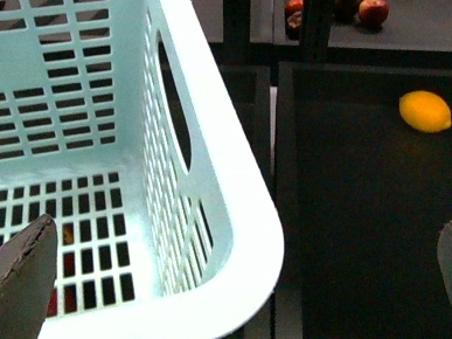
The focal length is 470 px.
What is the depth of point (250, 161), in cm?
19.1
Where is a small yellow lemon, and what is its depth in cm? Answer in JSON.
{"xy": [425, 111], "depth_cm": 79.4}
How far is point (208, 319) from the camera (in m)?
0.142
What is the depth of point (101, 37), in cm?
34.5
